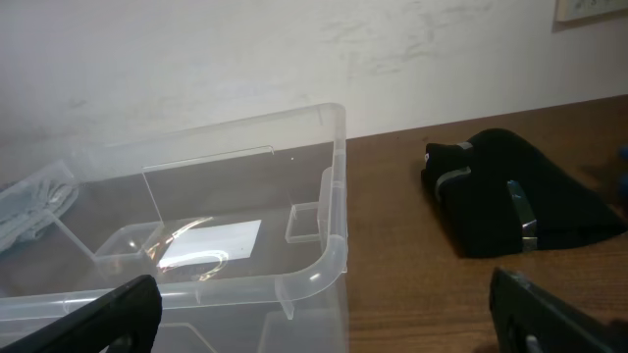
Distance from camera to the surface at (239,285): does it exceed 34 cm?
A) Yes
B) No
B

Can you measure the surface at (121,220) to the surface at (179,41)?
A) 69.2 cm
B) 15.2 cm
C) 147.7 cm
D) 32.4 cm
D

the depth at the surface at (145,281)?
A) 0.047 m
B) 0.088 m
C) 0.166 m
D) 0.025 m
B

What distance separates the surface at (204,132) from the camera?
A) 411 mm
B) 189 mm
A

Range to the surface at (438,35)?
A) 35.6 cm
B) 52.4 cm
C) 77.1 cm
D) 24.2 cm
B

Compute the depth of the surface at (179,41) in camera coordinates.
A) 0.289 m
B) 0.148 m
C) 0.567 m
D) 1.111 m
C

